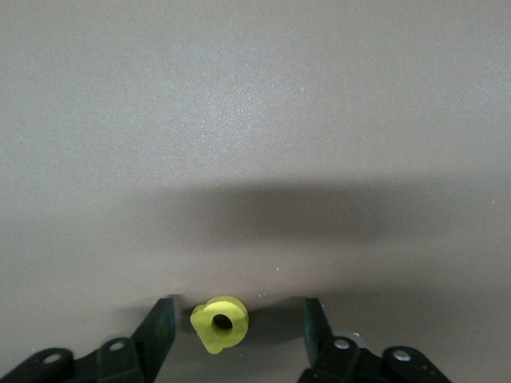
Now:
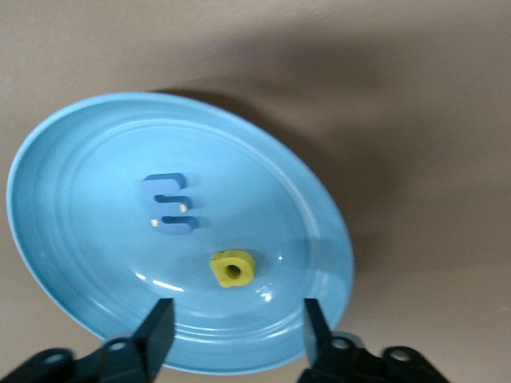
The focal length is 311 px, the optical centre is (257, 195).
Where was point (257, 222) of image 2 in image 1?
out of view
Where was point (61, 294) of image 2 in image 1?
out of view
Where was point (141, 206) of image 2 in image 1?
out of view
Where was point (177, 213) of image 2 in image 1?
out of view
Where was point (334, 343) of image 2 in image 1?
on the gripper
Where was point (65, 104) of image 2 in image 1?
out of view
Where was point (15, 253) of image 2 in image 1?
out of view
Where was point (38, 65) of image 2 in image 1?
out of view
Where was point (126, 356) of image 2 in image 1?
on the gripper
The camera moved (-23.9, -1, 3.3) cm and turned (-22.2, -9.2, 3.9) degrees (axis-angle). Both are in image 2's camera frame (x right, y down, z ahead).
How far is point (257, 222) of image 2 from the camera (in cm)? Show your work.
In image 1: out of view, so can't triangulate
Depth ≈ 17.4 cm
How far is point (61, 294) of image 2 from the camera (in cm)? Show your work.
In image 1: out of view, so can't triangulate
Depth ≈ 20.5 cm
